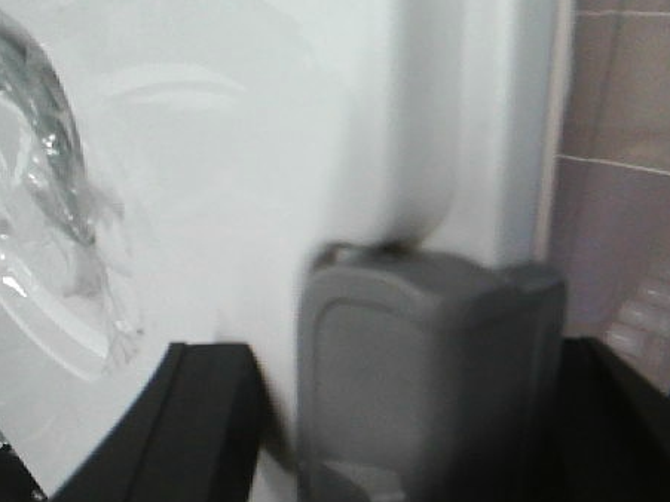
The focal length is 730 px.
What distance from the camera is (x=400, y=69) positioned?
80 mm

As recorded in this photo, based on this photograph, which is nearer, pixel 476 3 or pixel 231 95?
pixel 476 3

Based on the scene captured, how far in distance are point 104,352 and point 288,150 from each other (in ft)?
0.280

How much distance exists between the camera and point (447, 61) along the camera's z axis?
0.264ft

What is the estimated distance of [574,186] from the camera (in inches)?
3.63

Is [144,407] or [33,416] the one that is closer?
[144,407]

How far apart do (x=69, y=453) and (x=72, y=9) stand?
12.1cm

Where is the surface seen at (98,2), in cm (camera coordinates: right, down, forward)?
(-3.7, -3.9, 11.4)

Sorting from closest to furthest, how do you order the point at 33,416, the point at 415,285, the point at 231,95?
1. the point at 415,285
2. the point at 231,95
3. the point at 33,416

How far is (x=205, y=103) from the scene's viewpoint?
0.105 meters

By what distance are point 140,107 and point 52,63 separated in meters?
0.026

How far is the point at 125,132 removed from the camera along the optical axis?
12.3cm

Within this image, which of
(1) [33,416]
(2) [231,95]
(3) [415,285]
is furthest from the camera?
(1) [33,416]

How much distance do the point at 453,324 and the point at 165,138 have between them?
0.061 m

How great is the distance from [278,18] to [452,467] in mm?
57

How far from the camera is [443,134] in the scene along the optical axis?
0.084 meters

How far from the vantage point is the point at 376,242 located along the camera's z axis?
8.9 centimetres

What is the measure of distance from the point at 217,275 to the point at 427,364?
4.9cm

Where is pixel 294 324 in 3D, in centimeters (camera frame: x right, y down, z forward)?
(-0.5, 1.0, 10.0)

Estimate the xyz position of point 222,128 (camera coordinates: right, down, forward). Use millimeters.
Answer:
(-16, -17, 105)

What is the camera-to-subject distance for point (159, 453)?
0.274ft

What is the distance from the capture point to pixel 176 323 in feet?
0.433

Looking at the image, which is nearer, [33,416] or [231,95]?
[231,95]
